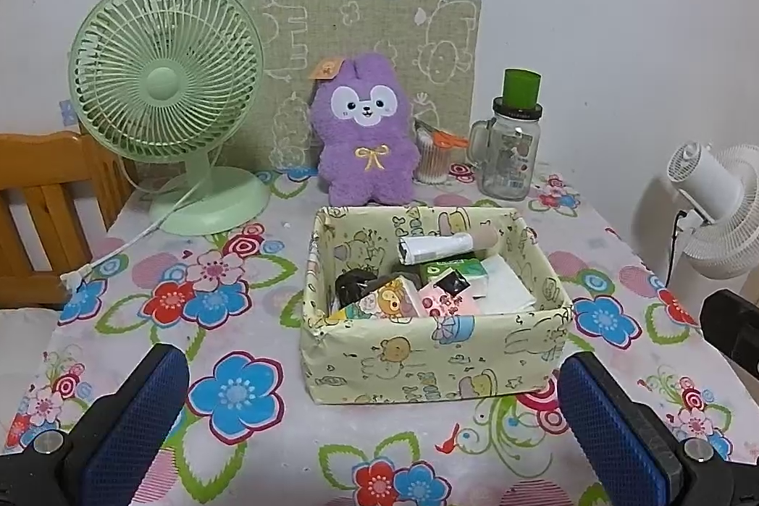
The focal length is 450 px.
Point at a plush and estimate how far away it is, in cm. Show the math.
Location: (363, 140)
Edges: (317, 138), (413, 124)
Size in pixels = √((413 − 317)² + (138 − 124)²) = 97 px
True size ≈ 13.7 cm
Depth = focal length × true size ÷ size in pixels = 450 × 13.7 ÷ 97 = 63.6 cm
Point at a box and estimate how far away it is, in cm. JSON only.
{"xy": [424, 359], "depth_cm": 30.0}
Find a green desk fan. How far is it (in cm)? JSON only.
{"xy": [168, 91], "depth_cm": 40.4}
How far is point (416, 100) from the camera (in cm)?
69.2
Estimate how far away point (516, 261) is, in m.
0.398
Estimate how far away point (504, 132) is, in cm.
59.8
